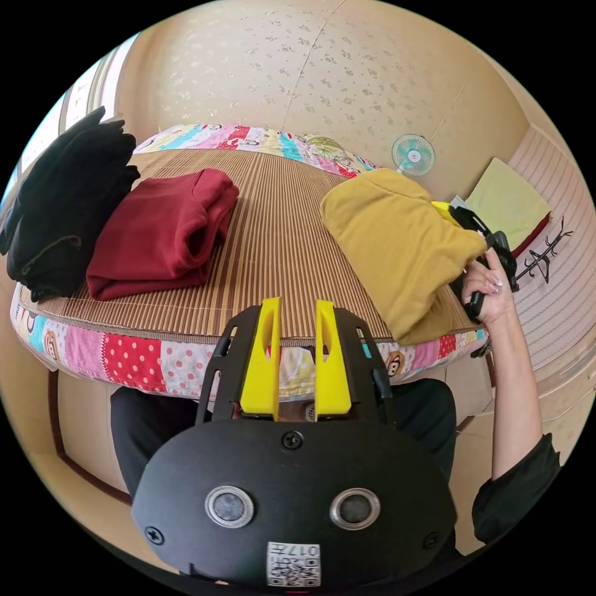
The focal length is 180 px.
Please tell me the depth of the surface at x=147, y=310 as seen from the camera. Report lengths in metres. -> I'd estimate 0.200 metres.
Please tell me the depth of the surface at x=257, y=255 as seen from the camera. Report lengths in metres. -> I'd estimate 0.308 metres.
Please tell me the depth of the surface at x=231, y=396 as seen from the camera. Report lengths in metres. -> I'd estimate 0.063 metres.
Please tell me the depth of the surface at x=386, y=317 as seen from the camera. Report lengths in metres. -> I'd estimate 0.303 metres.
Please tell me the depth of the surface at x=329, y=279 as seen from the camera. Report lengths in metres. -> I'd estimate 0.328 metres.
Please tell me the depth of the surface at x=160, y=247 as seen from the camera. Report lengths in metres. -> I'd estimate 0.189 metres.
